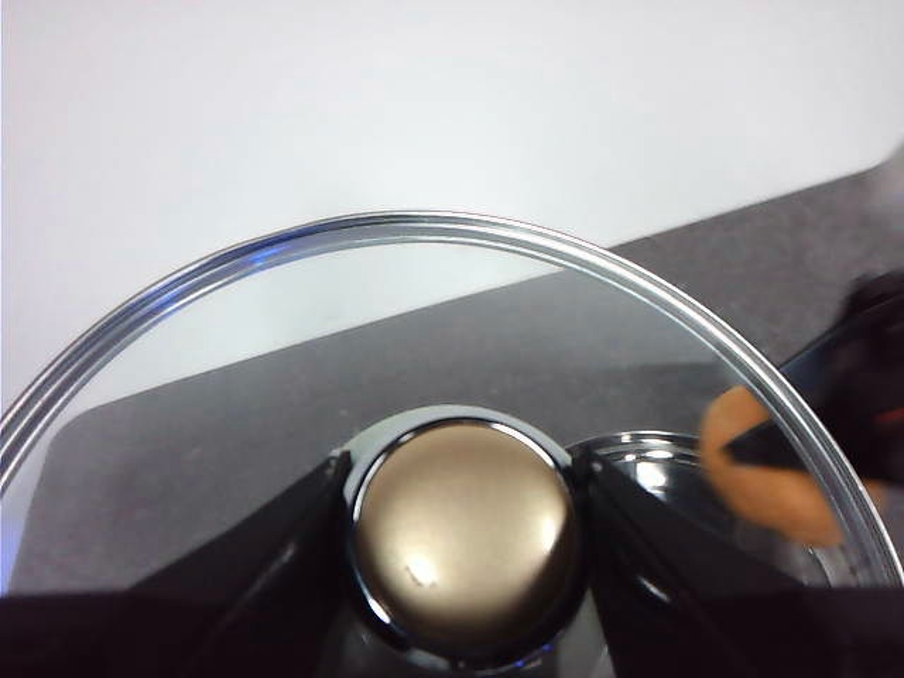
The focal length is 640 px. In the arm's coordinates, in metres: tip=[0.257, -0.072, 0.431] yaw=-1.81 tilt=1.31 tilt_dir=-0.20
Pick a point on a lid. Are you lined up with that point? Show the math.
Lid: pixel (425, 233)
Going straight down, the gripper lands: below the picture
Offset right in the picture ≈ -0.009 m
Offset up in the picture ≈ 0.083 m
Picture right, in the arm's axes = (cos(yaw), sin(yaw)) = (cos(-1.81), sin(-1.81)) = (-0.237, -0.972)
Picture up, in the arm's axes = (-sin(yaw), cos(yaw)) = (0.972, -0.237)
Move = offset right · picture right + offset up · picture up = -0.009 · (-0.237, -0.972) + 0.083 · (0.972, -0.237) = (0.083, -0.011) m
Target = tip + move = (0.257, -0.072) + (0.083, -0.011) = (0.340, -0.083) m
Distance to move = √(0.083² + (-0.011)²) = 0.084 m
Lined up (within 0.02 m)? 0.084 ≥ 0.02, so no
